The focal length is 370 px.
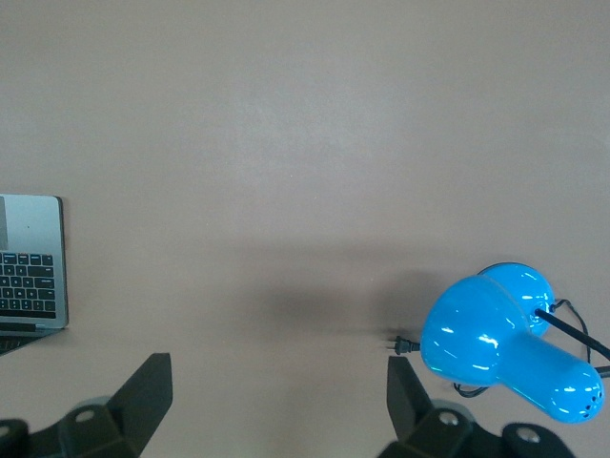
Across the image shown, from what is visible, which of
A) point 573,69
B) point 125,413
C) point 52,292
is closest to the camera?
point 125,413

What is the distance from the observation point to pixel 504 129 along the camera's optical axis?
0.54 metres

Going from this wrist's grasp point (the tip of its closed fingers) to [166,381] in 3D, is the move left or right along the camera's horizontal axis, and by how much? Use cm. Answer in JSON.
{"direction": "left", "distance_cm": 4.6}

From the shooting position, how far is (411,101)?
539 mm

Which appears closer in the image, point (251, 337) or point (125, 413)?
point (125, 413)

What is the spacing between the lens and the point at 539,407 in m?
0.30

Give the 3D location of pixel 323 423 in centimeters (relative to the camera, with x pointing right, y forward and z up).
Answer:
(2.7, 61.2, -32.1)

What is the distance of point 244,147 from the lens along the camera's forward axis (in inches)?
21.74

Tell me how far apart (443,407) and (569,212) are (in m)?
0.58

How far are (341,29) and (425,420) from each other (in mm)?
544

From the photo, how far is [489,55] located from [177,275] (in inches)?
22.47

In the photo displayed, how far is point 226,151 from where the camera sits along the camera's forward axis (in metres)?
0.55

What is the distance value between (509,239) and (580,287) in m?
0.14

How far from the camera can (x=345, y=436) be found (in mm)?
615

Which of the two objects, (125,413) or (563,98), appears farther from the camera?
(563,98)

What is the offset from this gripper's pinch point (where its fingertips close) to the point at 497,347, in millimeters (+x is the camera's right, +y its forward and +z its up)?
(182, 166, -46)

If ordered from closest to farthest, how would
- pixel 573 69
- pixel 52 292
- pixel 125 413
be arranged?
pixel 125 413 → pixel 573 69 → pixel 52 292

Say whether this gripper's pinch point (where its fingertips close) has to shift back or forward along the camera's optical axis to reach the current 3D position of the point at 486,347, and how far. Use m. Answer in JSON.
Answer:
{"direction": "forward", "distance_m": 0.169}

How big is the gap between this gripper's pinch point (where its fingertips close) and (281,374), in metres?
0.47

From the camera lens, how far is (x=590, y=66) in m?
0.53

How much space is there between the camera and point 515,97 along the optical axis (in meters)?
0.54

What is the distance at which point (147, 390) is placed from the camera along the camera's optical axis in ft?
0.41

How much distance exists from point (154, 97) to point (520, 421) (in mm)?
775

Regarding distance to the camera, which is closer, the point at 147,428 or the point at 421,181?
the point at 147,428

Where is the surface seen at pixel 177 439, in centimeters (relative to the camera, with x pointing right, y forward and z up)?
(-22.0, 62.1, -35.5)

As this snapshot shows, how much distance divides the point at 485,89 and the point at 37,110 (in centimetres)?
66.7

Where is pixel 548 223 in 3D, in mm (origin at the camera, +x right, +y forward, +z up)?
(369, 560, 10)
